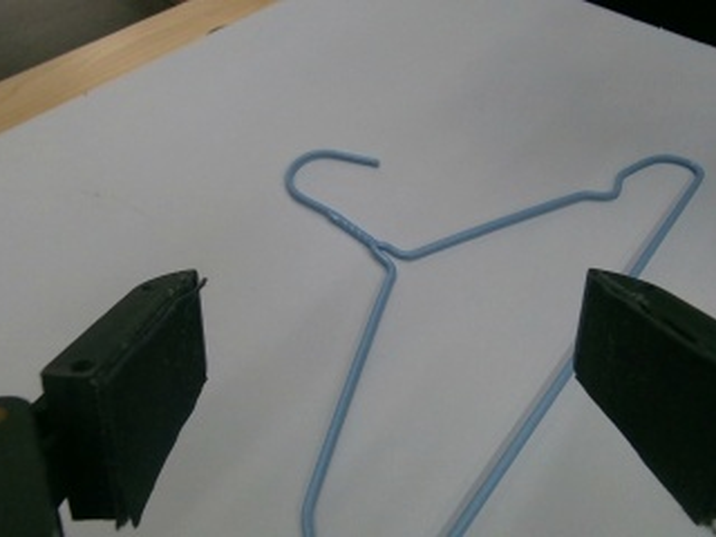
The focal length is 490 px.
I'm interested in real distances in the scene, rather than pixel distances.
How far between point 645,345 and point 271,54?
1.209ft

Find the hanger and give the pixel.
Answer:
(385, 262)

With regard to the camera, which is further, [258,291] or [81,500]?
[258,291]

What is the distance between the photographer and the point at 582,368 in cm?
9.4

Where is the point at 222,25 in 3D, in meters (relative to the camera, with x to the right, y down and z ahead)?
(-0.121, -0.216, 0.424)

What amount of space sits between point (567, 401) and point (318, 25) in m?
0.350

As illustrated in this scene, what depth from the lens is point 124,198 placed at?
28.2 cm

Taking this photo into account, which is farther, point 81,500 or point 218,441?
point 218,441

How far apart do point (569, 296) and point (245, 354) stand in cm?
16.9

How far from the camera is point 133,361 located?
0.222 feet

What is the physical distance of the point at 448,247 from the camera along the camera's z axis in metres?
0.273

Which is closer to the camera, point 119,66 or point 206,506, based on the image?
point 206,506

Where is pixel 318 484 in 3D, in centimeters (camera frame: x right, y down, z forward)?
(-1.6, 8.8, 19.6)

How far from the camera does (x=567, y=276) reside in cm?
26.6

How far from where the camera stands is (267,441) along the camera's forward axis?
0.205 metres

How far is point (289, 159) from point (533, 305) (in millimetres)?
170

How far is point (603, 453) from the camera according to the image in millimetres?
211

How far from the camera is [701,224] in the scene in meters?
0.294
